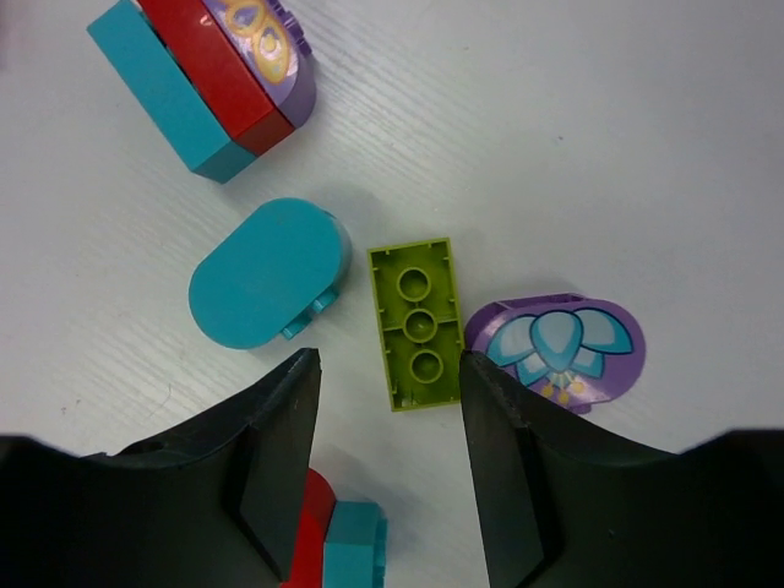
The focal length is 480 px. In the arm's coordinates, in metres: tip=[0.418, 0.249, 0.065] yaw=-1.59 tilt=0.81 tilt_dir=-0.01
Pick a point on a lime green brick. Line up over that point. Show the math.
Lime green brick: at (414, 287)
Spot straight below the gripper: (390, 341)
Error right in the picture: about 0.010 m
Error up in the picture: about 0.021 m
Picture right, in the arm's axes = (cos(yaw), sin(yaw)) = (cos(-1.59), sin(-1.59)) = (-0.019, -1.000)
Picture up, in the arm's axes = (-sin(yaw), cos(yaw)) = (1.000, -0.019)
Move = error right * picture right + error up * picture up = 0.010 * (-0.019, -1.000) + 0.021 * (1.000, -0.019) = (0.021, -0.010) m
New position = tip + move = (0.418, 0.249) + (0.021, -0.010) = (0.439, 0.239) m
Length of the move = sqrt(0.021^2 + (-0.010)^2) = 0.023 m
Lined up already (within 0.02 m)? 0.023 >= 0.02, so no
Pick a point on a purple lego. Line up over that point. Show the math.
Purple lego: at (572, 346)
Spot straight below the gripper: (390, 341)
Error right in the picture: about 0.065 m
Error up in the picture: about 0.000 m
Picture right, in the arm's axes = (cos(yaw), sin(yaw)) = (cos(-1.59), sin(-1.59)) = (-0.019, -1.000)
Picture up, in the arm's axes = (-sin(yaw), cos(yaw)) = (1.000, -0.019)
Move = error right * picture right + error up * picture up = 0.065 * (-0.019, -1.000) + 0.000 * (1.000, -0.019) = (-0.001, -0.065) m
New position = tip + move = (0.418, 0.249) + (-0.001, -0.065) = (0.417, 0.184) m
Length of the move = sqrt((-0.001)^2 + (-0.065)^2) = 0.065 m
Lined up already (within 0.02 m)? 0.065 >= 0.02, so no
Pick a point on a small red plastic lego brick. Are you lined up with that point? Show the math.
Small red plastic lego brick: at (216, 70)
Spot straight below the gripper: (390, 341)
Error right in the picture: about -0.061 m
Error up in the picture: about 0.099 m
Picture right, in the arm's axes = (cos(yaw), sin(yaw)) = (cos(-1.59), sin(-1.59)) = (-0.019, -1.000)
Picture up, in the arm's axes = (-sin(yaw), cos(yaw)) = (1.000, -0.019)
Move = error right * picture right + error up * picture up = -0.061 * (-0.019, -1.000) + 0.099 * (1.000, -0.019) = (0.100, 0.059) m
New position = tip + move = (0.418, 0.249) + (0.100, 0.059) = (0.518, 0.308) m
Length of the move = sqrt(0.100^2 + 0.059^2) = 0.116 m
Lined up (within 0.02 m)? 0.116 >= 0.02, so no
